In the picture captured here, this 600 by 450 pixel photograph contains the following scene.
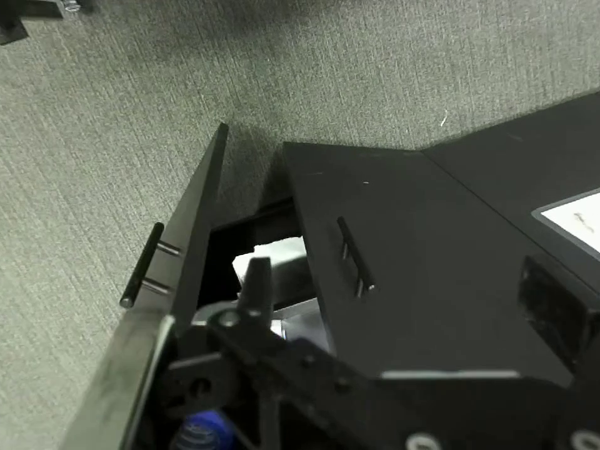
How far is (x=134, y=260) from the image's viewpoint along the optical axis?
1.214 meters

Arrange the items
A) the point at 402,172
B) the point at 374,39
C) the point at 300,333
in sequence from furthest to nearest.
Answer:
the point at 374,39, the point at 402,172, the point at 300,333

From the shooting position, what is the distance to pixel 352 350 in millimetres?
379

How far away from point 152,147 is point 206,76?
212 millimetres

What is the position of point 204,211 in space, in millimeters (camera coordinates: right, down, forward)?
(-118, -17, 573)

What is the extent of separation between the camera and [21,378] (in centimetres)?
132.7

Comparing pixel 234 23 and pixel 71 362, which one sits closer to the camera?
pixel 234 23

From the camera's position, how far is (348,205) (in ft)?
2.236

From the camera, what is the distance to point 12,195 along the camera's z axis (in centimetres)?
111.4

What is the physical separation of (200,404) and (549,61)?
1.259 m

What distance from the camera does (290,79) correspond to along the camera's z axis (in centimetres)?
107.4

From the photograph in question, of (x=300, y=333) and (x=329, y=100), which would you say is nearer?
(x=300, y=333)

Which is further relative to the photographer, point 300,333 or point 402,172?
point 402,172

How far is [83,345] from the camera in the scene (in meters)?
1.303

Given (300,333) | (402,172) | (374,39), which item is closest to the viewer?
(300,333)

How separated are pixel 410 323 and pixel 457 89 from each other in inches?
34.35

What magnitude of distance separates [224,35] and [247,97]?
5.47 inches

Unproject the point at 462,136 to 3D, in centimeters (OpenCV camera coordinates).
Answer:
(38.9, -21.2, 108.4)

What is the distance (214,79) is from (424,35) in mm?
497

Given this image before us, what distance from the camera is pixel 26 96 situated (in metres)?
1.032

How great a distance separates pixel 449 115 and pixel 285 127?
16.30 inches

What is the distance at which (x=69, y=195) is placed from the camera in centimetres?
112.7

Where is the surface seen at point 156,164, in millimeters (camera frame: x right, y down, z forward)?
(-344, -145, 1119)
